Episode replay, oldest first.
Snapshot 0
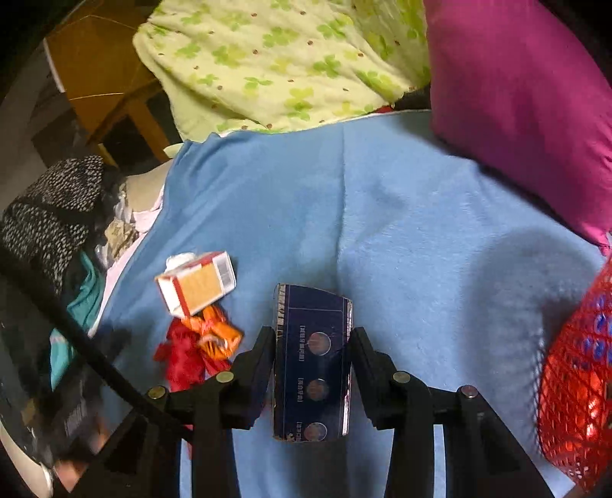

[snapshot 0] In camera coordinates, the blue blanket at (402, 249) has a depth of two hundred twenty-two millimetres.
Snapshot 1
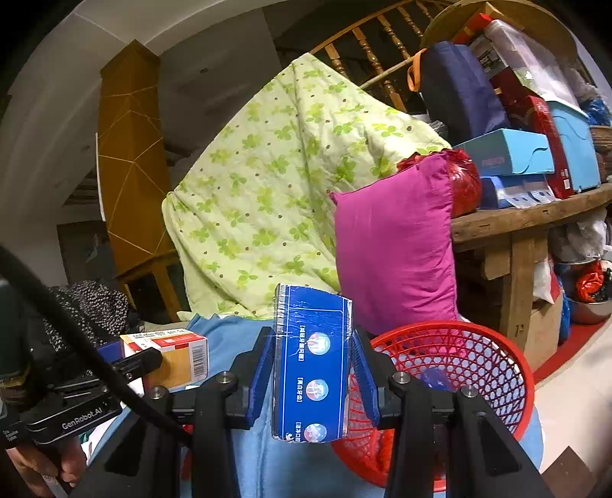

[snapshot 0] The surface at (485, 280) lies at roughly one hundred eighty millimetres from the camera.
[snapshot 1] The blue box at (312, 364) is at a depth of one hundred eight millimetres.
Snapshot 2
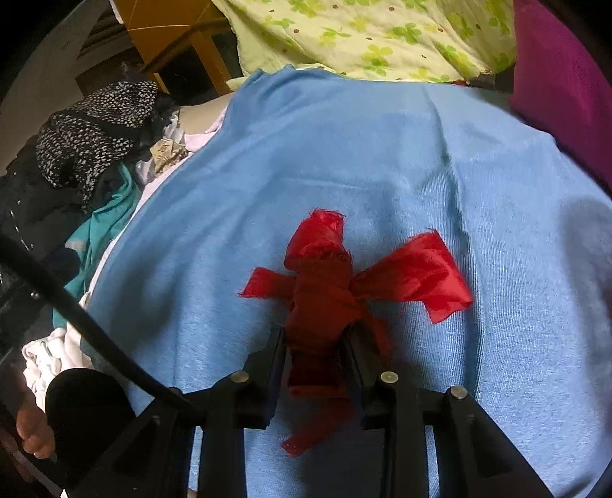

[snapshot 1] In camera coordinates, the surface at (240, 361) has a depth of ninety-one millimetres.
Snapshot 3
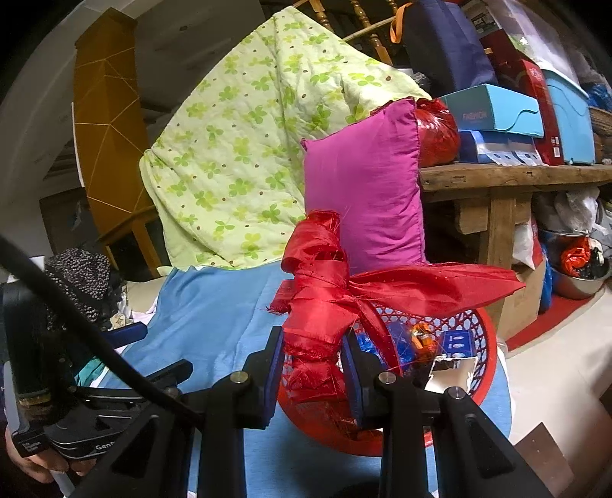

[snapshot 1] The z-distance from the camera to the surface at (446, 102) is four hundred seventy-six millimetres.
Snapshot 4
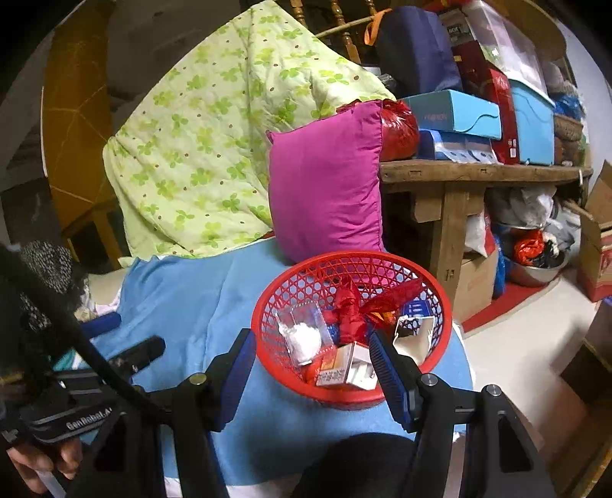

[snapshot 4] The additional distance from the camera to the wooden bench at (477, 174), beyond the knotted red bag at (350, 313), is one hundred thirty-three millimetres.
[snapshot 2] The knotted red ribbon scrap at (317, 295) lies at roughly one hundred seventeen millimetres from the camera.
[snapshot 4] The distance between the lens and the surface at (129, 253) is one thousand sixty-six millimetres.
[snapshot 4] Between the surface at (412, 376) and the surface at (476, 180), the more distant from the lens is the surface at (476, 180).
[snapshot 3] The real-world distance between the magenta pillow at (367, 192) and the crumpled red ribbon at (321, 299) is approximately two hundred ninety-six millimetres.
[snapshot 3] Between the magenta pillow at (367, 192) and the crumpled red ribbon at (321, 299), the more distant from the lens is the magenta pillow.
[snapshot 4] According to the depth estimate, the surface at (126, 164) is eight hundred eighty-seven millimetres from the camera.
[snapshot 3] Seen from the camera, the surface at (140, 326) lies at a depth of one hundred eighty-five millimetres.
